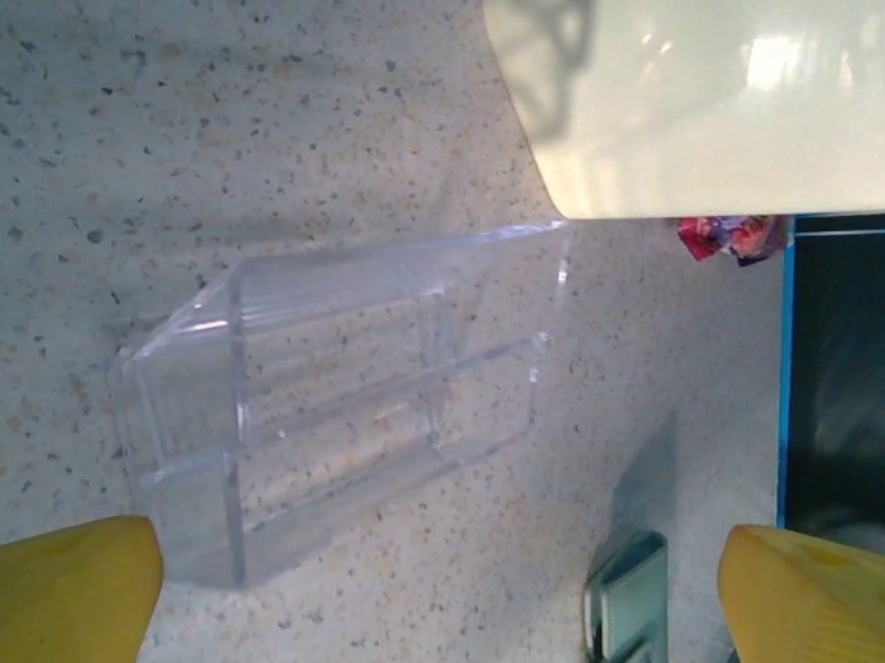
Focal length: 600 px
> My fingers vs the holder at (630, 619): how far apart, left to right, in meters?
Something like 0.104 m right.
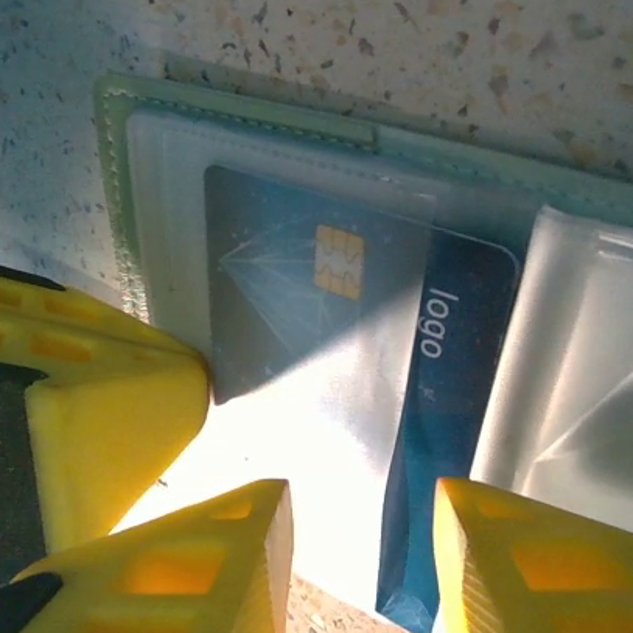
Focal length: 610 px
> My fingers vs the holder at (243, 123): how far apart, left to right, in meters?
Something like 0.020 m left.
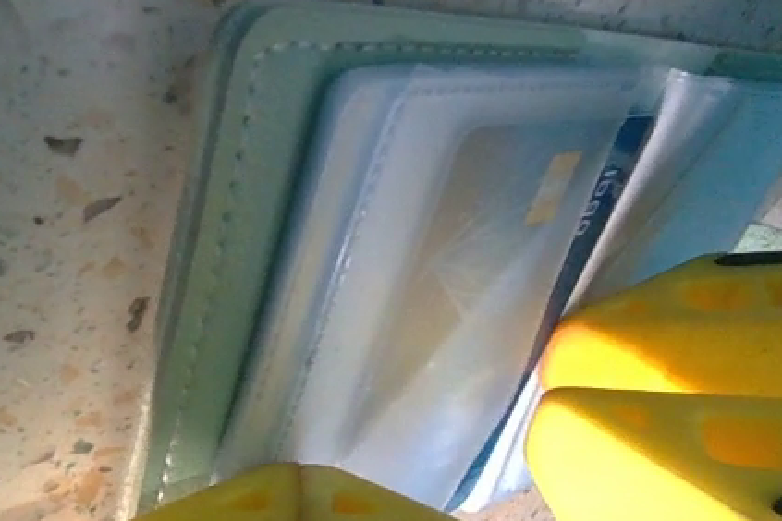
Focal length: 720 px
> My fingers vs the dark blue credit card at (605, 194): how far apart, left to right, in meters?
Something like 0.050 m right.
